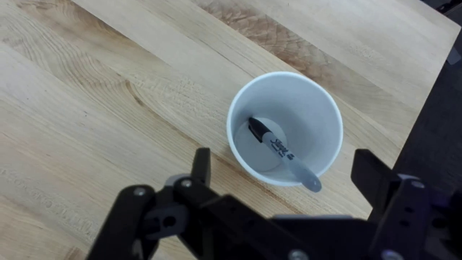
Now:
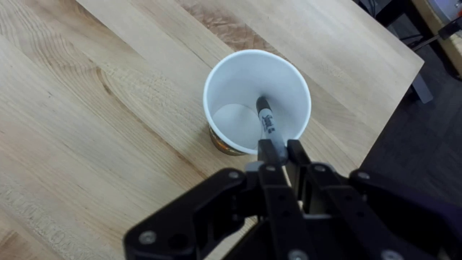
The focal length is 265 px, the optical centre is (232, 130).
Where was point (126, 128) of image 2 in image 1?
[163, 137]
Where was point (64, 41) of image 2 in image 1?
[91, 58]
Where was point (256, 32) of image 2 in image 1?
[278, 22]
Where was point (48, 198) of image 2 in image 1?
[100, 214]
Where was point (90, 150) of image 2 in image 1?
[132, 163]
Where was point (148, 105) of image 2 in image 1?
[181, 112]
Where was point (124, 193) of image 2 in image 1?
hidden
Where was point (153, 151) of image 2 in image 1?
[191, 157]
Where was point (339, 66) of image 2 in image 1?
[368, 46]
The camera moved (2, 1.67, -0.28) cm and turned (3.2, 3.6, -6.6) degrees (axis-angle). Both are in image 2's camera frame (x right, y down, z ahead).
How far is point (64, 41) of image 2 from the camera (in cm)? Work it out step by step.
Same point in image 1: (91, 58)
Lens distortion: small
With the camera's turn undone = (91, 58) rotated by (-3.2, -3.6, 6.6) degrees = (80, 55)
Parallax in x = 80 - 64 = 16 px
Pixels from centre = 80 - 232 = -152 px
Depth = (focal length · move right - pixels from centre · move ahead) / parallax = (265 · 2 - (-152) · (-0.28)) / 16 = (530 - 42.56) / 16 = 487.44 / 16 = 30.5 cm
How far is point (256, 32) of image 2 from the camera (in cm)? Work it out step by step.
Same point in image 1: (278, 22)
Lens distortion: small
With the camera's turn undone = (278, 22) rotated by (-3.2, -3.6, 6.6) degrees = (271, 45)
Parallax in x = 271 - 256 = 15 px
Pixels from centre = 271 - 232 = 39 px
Depth = (focal length · move right - pixels from centre · move ahead) / parallax = (265 · 2 - 39 · (-0.28)) / 15 = (530 - (-10.92)) / 15 = 540.92 / 15 = 36.1 cm
